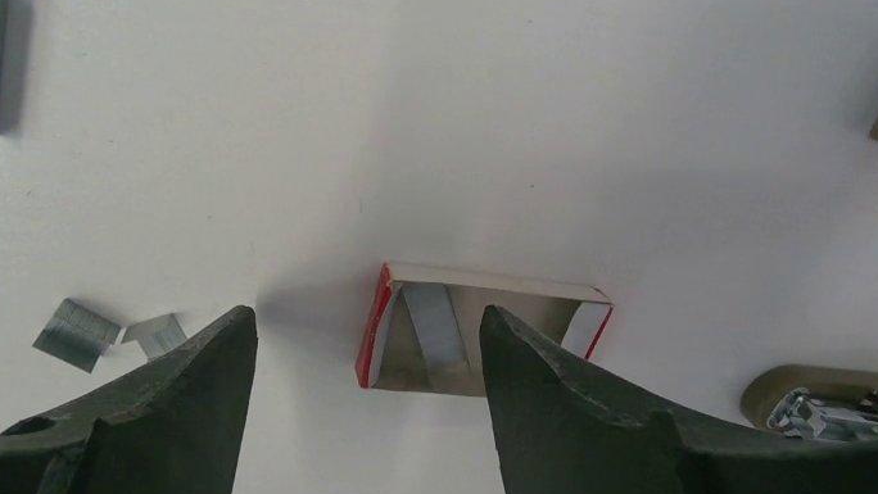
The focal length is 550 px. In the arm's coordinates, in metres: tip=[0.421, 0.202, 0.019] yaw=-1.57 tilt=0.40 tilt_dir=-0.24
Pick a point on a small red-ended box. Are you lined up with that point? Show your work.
Small red-ended box: pixel (420, 356)
Where the gripper would land: (364, 300)
Gap right in the image ≈ 0.017 m
Gap up in the image ≈ -0.022 m
Image right, in the arm's axes = (cos(yaw), sin(yaw)) = (cos(-1.57), sin(-1.57)) = (0.001, -1.000)
Image up, in the arm's axes = (-sin(yaw), cos(yaw)) = (1.000, 0.001)
Move = gap right × image right + gap up × image up = 0.017 × (0.001, -1.000) + (-0.022) × (1.000, 0.001) = (-0.022, -0.017) m
Target = tip + move = (0.421, 0.202) + (-0.022, -0.017) = (0.399, 0.185) m
Length of the move = √((-0.022)² + (-0.017)²) = 0.028 m
Lined up (within 0.02 m)? 0.028 ≥ 0.02, so no
